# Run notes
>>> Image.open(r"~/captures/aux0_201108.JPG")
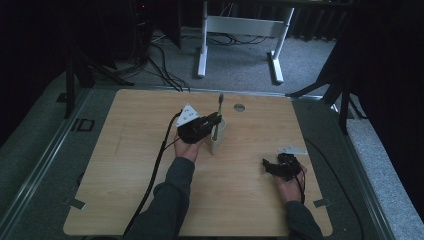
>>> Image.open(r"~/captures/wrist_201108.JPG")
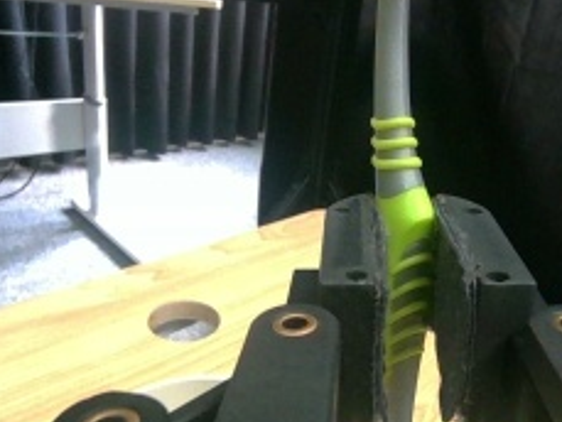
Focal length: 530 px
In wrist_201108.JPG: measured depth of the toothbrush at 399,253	0.10 m.
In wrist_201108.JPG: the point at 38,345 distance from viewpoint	0.36 m.
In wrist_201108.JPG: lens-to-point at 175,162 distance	2.19 m.
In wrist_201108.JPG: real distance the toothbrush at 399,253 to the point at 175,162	2.14 m.
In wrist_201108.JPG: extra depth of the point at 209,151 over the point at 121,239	0.81 m.
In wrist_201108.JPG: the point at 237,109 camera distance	2.37 m.
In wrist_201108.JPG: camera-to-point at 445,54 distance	1.23 m.
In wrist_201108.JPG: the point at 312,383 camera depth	0.06 m.
